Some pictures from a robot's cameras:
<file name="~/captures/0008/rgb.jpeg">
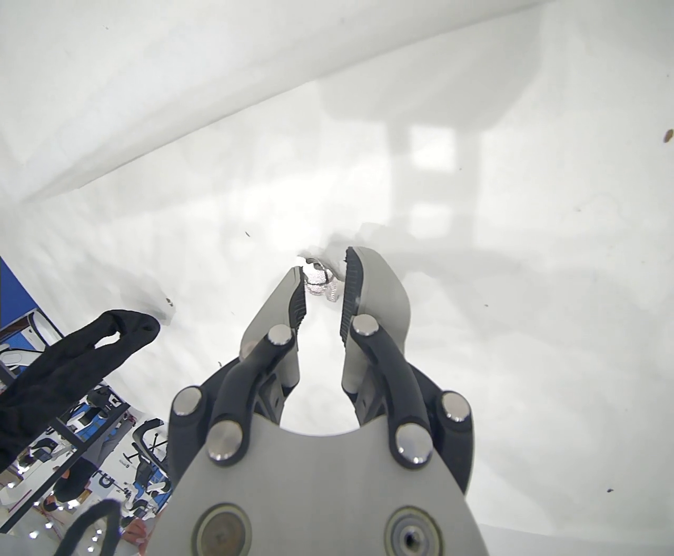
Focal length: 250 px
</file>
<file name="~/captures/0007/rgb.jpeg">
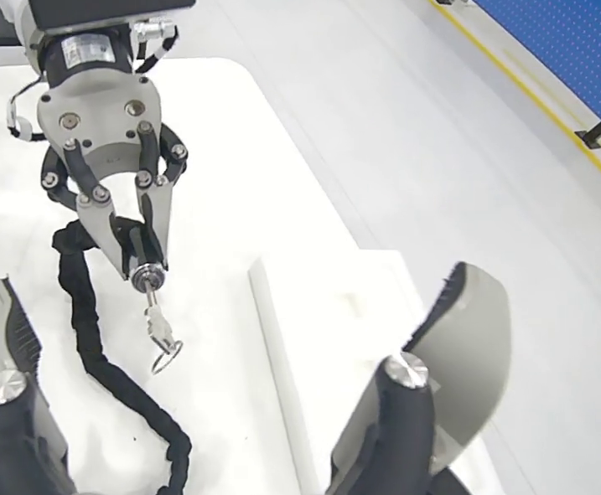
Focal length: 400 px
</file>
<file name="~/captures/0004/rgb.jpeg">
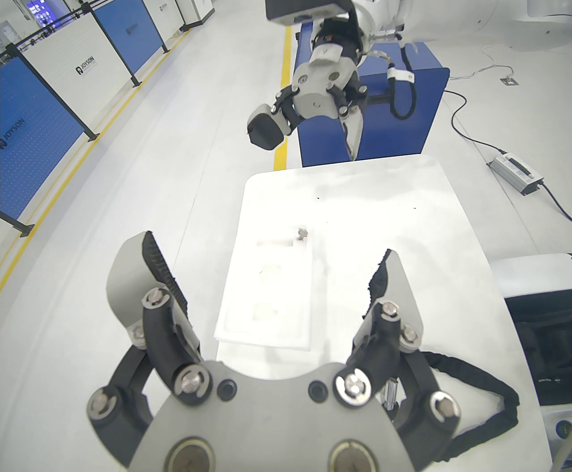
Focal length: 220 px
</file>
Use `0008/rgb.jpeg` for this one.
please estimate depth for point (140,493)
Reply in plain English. Looks like 4.007 m.
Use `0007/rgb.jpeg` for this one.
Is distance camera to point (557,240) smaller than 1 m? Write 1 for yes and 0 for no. 0
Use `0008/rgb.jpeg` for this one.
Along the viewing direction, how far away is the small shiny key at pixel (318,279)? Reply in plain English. Its depth is about 0.133 m.
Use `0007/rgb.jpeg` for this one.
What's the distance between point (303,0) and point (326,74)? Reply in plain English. Straight line: 0.750 m.
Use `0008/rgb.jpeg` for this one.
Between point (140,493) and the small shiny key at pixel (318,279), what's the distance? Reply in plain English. It's about 6.443 m.
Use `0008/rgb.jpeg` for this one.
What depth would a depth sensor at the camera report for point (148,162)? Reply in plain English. Estimated at 0.148 m.
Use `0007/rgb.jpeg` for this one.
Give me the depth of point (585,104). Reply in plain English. Its depth is about 2.949 m.
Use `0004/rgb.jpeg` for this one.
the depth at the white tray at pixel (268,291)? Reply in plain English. Roughly 0.482 m.
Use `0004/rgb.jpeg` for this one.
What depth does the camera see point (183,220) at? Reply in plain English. 1.528 m.
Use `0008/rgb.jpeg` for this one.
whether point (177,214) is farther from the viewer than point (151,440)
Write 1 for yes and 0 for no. 0
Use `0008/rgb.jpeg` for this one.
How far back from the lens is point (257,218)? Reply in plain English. 0.138 m from the camera.
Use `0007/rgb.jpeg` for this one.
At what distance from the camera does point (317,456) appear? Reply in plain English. That's 0.386 m.
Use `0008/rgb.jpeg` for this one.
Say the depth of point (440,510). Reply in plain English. Somewhere near 0.048 m.
